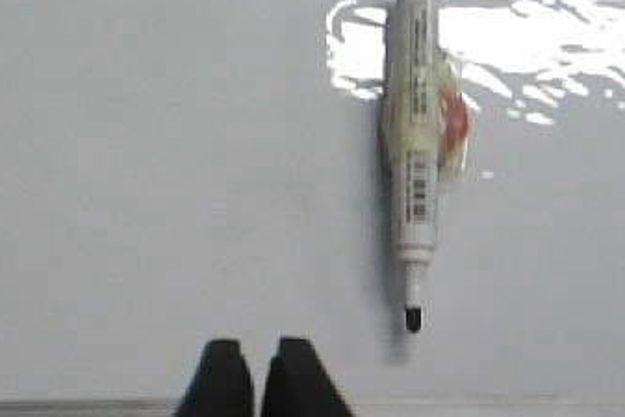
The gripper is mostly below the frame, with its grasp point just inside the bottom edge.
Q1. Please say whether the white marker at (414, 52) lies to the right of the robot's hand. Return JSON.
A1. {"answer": true}

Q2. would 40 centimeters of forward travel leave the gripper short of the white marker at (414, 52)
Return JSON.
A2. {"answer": false}

